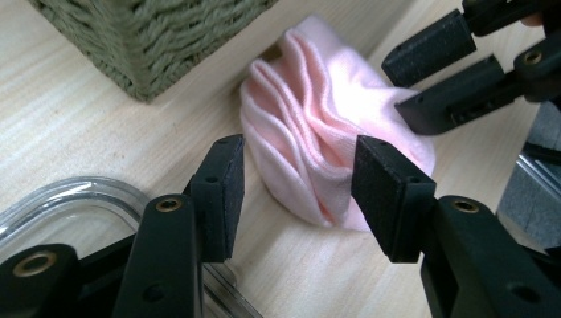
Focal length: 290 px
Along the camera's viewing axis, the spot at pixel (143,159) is 0.123 m out.
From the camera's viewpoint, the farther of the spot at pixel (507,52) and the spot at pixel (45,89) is the spot at pixel (507,52).
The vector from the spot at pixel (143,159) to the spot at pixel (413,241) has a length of 0.108 m.
